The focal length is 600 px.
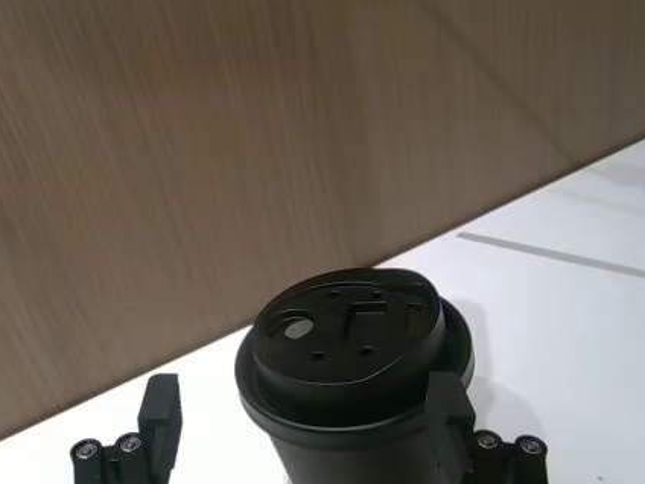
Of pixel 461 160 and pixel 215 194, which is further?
pixel 461 160

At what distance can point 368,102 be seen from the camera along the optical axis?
38.4cm

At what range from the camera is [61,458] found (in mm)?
347

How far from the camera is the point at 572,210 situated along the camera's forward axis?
0.470 metres

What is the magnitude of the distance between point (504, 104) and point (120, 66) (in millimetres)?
267

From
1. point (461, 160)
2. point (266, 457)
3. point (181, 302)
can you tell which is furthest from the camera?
point (461, 160)

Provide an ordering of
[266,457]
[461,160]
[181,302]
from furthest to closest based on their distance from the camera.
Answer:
[461,160] → [181,302] → [266,457]

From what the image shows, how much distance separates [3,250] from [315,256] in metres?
0.196

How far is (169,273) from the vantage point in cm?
36.7

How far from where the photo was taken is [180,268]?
0.370 m

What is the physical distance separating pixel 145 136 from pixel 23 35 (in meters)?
0.076

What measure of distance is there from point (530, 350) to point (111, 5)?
29.1 cm

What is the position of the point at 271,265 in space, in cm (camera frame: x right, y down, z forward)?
(-3.5, 1.6, 40.2)

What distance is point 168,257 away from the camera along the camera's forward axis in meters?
0.362

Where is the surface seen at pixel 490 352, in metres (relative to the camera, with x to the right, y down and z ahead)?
(0.098, 0.065, 0.357)

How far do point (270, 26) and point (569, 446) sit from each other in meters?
0.265

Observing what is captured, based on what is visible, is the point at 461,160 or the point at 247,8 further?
the point at 461,160

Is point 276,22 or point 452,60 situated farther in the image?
point 452,60

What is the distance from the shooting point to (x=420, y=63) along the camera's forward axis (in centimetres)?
39.1

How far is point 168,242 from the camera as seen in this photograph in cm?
35.8

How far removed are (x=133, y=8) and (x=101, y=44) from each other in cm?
2.4

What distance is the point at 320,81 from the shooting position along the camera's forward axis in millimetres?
362

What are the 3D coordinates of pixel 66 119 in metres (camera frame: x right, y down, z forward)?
(-0.131, -0.063, 0.302)
